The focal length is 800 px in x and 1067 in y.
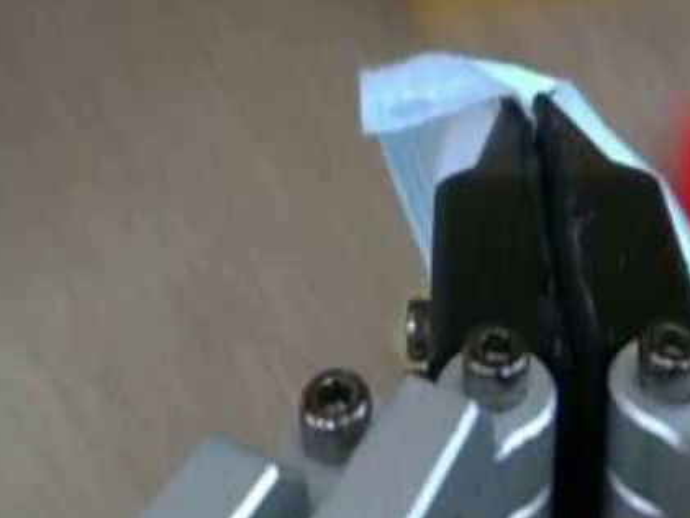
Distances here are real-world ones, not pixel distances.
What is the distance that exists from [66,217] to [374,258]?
0.200 metres

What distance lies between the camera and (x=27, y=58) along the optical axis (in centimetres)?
63.6

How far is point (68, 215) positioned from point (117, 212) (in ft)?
0.102

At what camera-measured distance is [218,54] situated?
23.98 inches

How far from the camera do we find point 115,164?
0.555 metres

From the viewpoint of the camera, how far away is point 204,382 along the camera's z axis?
44.8cm

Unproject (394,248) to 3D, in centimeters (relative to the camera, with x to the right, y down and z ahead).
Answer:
(3.1, -0.5, 48.2)

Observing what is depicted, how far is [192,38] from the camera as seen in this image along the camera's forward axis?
0.626 meters

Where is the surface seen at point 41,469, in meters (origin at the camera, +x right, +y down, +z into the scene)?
(-0.147, 0.077, 0.428)

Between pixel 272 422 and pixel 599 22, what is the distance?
1.099 ft

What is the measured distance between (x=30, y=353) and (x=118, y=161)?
123 millimetres

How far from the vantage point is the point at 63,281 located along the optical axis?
19.71 inches

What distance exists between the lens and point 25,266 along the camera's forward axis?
1.678ft

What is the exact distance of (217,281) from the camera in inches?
19.17

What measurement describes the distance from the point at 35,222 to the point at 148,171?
0.071 meters

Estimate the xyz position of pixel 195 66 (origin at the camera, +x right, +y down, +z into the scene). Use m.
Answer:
(-0.109, -0.108, 0.605)

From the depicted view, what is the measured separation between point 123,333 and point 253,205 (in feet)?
0.319

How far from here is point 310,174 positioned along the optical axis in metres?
0.527
